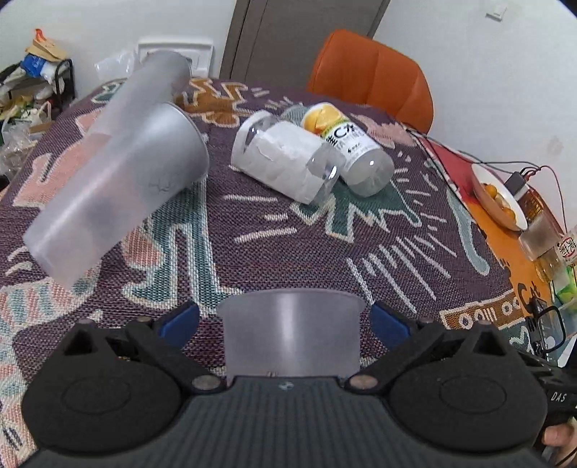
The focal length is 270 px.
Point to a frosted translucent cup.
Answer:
(290, 335)

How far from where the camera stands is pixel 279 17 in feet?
3.71

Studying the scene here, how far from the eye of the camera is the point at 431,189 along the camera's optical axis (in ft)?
1.28

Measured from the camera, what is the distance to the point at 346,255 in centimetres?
25.1

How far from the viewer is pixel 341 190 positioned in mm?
305

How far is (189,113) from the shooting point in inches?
12.71

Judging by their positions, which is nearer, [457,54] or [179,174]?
[179,174]

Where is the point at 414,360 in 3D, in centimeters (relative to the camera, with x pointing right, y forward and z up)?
(3.9, 6.8, -3.6)

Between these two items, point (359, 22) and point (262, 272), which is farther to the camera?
point (359, 22)

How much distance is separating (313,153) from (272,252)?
9.5 cm

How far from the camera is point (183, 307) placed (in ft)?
0.39

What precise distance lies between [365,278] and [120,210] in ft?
0.70

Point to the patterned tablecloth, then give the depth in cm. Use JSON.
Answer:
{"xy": [289, 234], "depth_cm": 24.6}

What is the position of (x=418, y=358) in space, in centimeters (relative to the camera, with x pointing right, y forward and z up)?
(4.1, 7.0, -3.6)

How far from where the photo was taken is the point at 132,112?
212 millimetres

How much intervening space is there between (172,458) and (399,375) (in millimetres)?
59

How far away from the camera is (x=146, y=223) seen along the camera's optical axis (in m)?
0.21

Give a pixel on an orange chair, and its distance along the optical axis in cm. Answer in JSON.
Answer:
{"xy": [375, 72], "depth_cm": 69.3}

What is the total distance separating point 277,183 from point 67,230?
188 mm
